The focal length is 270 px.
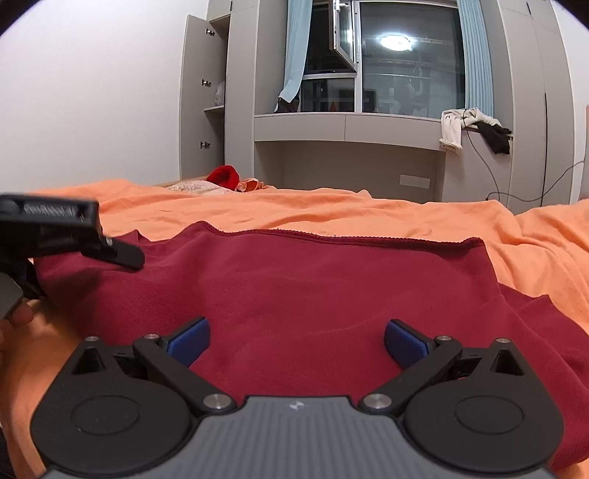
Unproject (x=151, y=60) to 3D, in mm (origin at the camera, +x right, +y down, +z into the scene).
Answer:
(-1065, -1409, 1381)

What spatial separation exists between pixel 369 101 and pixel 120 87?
6.915 ft

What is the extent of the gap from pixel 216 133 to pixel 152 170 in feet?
2.47

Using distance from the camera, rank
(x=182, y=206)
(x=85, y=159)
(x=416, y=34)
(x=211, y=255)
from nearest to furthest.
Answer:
(x=211, y=255) < (x=182, y=206) < (x=85, y=159) < (x=416, y=34)

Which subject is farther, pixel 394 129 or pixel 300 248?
pixel 394 129

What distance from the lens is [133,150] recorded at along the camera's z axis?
1.52 metres

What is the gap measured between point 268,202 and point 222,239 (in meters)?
0.29

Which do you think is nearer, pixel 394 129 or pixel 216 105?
pixel 394 129

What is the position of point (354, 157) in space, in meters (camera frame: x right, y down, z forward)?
(0.472, -0.832, 2.181)

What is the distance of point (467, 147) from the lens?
1374mm

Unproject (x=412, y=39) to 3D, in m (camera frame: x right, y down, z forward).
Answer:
(1.101, -2.089, 1.856)

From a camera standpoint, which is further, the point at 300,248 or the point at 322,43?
the point at 322,43

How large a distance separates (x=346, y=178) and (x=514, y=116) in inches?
58.59

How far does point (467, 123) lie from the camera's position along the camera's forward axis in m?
1.33

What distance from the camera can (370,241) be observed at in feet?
0.98

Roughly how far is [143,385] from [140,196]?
0.65m

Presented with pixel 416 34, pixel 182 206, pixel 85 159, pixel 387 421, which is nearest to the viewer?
pixel 387 421

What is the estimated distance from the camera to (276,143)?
86.59 inches

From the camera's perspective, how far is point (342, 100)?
2.26 m

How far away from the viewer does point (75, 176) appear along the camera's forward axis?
1.17 metres

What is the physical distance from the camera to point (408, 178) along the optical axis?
81.70 inches

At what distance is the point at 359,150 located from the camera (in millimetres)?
2144

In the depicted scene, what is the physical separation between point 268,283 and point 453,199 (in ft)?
5.53
